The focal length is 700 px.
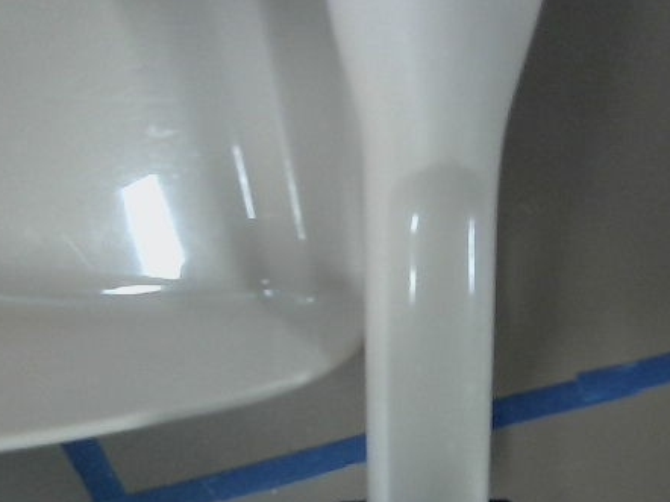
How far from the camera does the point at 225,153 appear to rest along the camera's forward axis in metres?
0.17

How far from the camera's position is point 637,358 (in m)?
0.19

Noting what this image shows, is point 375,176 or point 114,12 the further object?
point 114,12

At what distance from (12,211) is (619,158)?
0.472ft

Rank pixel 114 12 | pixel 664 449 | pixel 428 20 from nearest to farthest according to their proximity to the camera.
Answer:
pixel 428 20 → pixel 114 12 → pixel 664 449

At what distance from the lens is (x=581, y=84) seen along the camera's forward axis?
0.16 m

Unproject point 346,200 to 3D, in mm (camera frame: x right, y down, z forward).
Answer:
(3, -12, 169)

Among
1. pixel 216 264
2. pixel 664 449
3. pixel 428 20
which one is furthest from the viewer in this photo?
pixel 664 449

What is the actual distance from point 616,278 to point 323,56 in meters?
0.09

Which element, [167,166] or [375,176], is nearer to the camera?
[375,176]

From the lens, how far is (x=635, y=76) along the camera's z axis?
160mm

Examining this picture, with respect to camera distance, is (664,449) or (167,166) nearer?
(167,166)

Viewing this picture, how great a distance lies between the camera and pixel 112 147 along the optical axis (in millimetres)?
164

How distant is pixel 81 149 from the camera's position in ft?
0.54

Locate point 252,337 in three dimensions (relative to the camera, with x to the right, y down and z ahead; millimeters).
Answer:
(-22, 23, 186)

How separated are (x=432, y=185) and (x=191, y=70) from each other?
69 millimetres

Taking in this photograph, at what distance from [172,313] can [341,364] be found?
0.05m

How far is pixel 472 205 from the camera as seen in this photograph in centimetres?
12.0

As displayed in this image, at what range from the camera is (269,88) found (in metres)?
0.16

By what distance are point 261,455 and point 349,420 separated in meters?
0.03

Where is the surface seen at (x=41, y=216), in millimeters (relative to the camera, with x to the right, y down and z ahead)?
(-69, -8, 170)

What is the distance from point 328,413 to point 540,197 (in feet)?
0.26

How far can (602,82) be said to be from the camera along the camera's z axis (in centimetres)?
16.0
